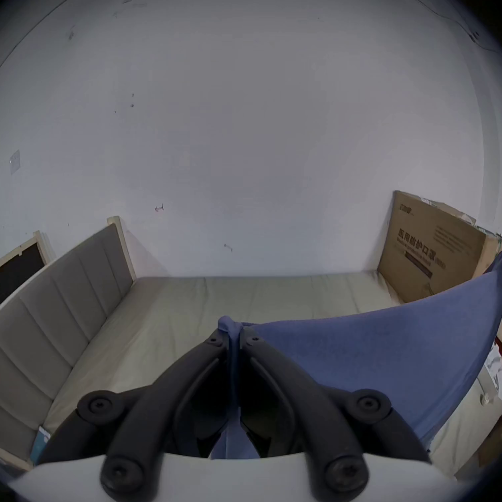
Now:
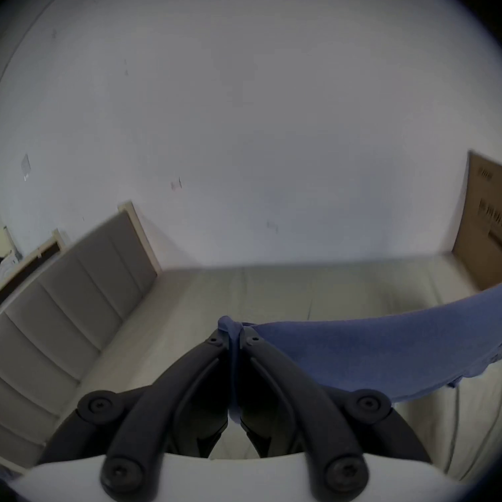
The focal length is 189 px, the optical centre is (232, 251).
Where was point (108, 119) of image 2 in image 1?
[109, 145]
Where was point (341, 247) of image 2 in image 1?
[279, 265]
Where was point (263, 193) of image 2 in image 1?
[224, 224]
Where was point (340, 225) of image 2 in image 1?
[278, 250]
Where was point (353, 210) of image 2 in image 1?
[288, 240]
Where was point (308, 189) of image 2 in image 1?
[256, 224]
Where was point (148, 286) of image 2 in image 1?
[126, 290]
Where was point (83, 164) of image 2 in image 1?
[78, 177]
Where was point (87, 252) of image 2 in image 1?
[86, 256]
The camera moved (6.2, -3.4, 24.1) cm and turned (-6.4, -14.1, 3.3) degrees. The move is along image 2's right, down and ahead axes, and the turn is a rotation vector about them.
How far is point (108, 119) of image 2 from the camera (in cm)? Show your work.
In image 1: (109, 145)
Lens distortion: too large to triangulate
Depth by eye ≈ 55.3 cm
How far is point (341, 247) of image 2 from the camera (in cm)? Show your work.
In image 1: (279, 265)
Lens distortion: too large to triangulate
Depth by eye ≈ 65.1 cm
